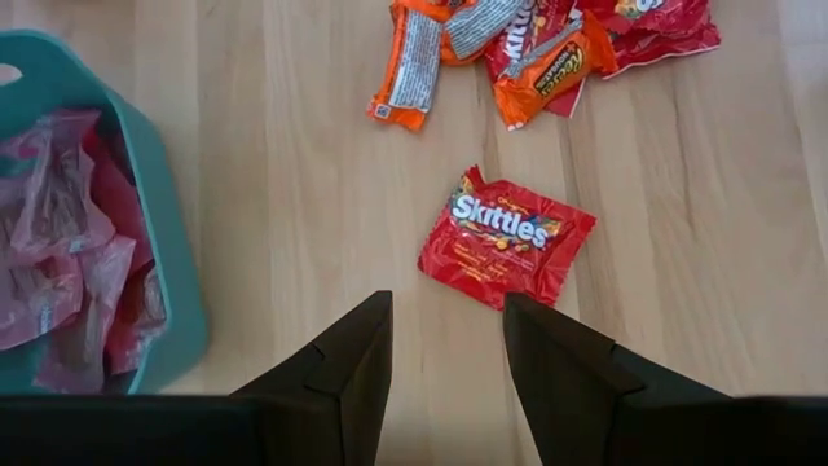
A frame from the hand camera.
1. L/R offset to the red pack near (507, 237) from the tips?
(A) left 1.7 inches
(B) right 1.7 inches
(B) right 1.7 inches
2. Move the end effector until it points at the orange packet near (576, 52) — how far in each direction, sideways and vertical?
(A) left 3.2 inches and down 2.9 inches
(B) left 3.2 inches and up 2.9 inches
(C) right 3.2 inches and up 2.9 inches
(D) right 3.2 inches and down 2.9 inches
(C) right 3.2 inches and up 2.9 inches
3. In the wrist camera image, what side-to-side and up-down translation aligns the tool tip with the pink packet near (70, 370)?
(A) left 8.9 inches and down 4.4 inches
(B) right 8.9 inches and up 4.4 inches
(C) left 8.9 inches and up 4.4 inches
(D) right 8.9 inches and down 4.4 inches
(A) left 8.9 inches and down 4.4 inches
